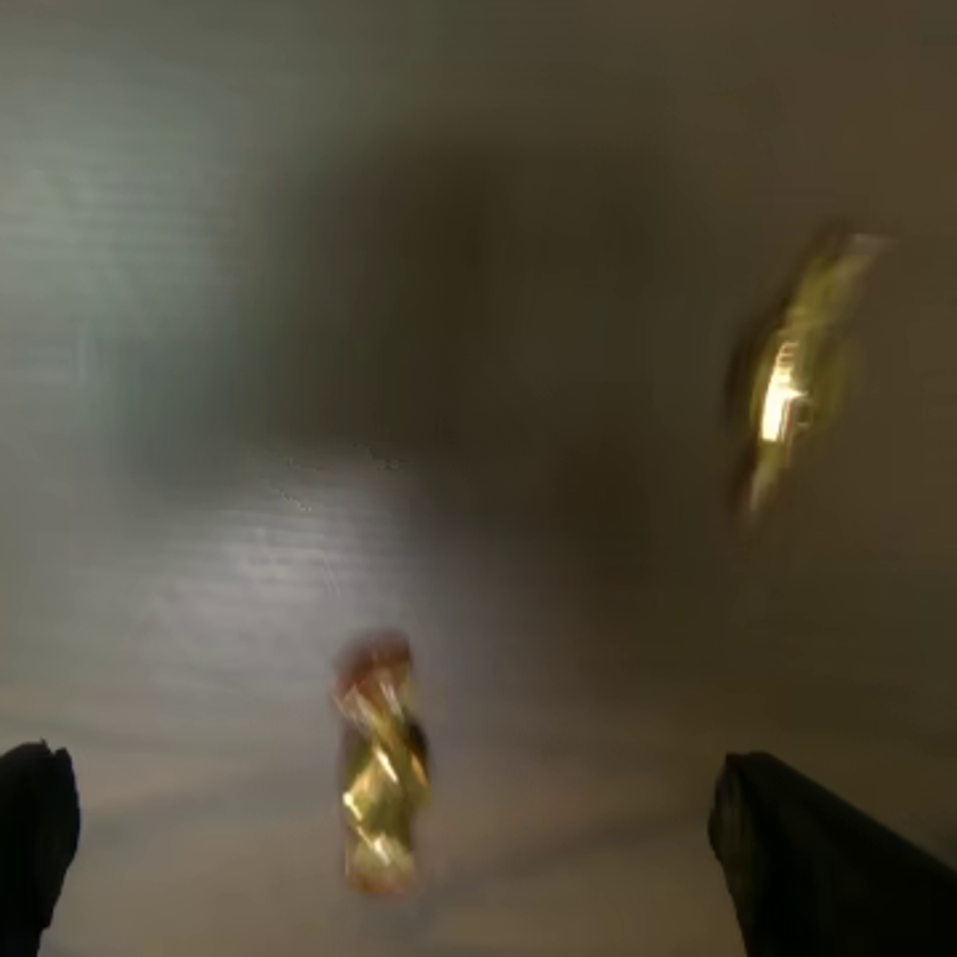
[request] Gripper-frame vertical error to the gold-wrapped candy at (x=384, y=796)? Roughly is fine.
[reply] down by 4 in
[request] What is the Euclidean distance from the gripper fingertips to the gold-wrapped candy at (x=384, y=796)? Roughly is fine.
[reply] roughly 5 in
